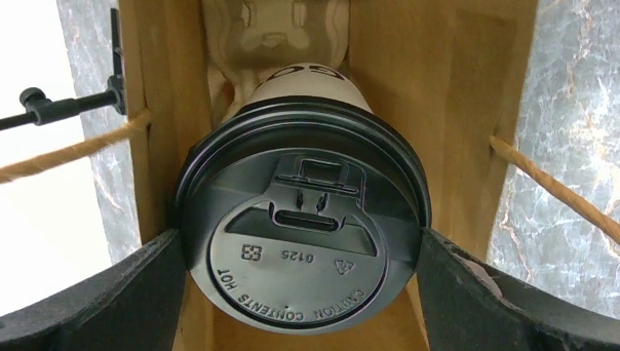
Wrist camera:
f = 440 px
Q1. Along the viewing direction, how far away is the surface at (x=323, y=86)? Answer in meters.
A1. 0.169

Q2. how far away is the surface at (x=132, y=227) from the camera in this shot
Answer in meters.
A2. 0.681

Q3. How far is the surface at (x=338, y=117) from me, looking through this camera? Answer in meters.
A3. 0.131

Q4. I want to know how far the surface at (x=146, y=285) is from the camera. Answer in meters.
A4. 0.103

